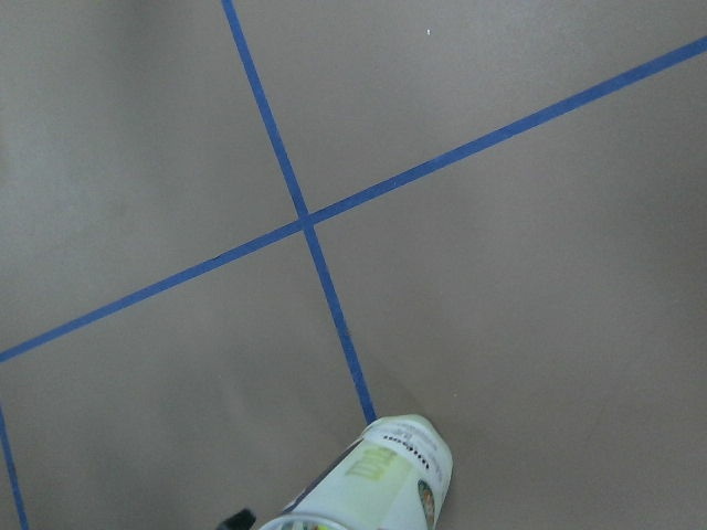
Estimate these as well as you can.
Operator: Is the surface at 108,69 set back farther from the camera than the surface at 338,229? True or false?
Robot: True
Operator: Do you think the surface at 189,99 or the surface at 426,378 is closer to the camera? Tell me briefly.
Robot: That would be the surface at 426,378.
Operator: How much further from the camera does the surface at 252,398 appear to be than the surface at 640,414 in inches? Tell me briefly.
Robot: Approximately 3.6 inches.
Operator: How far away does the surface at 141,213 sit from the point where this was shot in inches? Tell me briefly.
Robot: The depth is 19.7 inches.
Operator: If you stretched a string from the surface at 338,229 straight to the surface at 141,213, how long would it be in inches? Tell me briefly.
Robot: Approximately 8.1 inches.
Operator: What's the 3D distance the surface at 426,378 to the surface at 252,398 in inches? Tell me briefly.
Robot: Around 6.3 inches, point to point.
